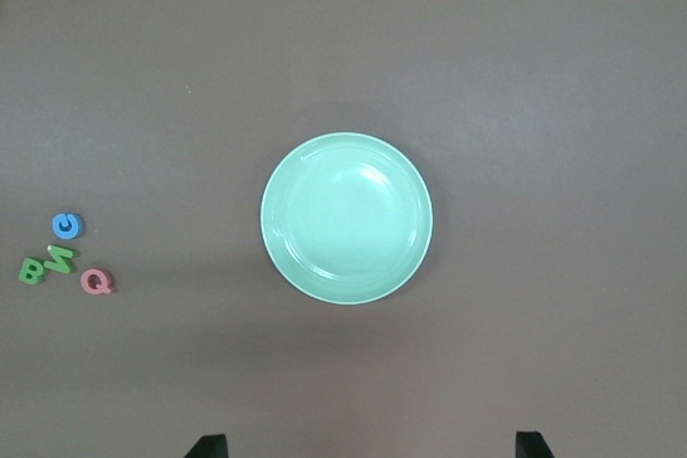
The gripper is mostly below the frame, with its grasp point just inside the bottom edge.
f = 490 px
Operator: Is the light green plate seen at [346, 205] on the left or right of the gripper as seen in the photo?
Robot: left
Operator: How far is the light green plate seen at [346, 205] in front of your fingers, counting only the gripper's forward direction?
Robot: 0.426 meters
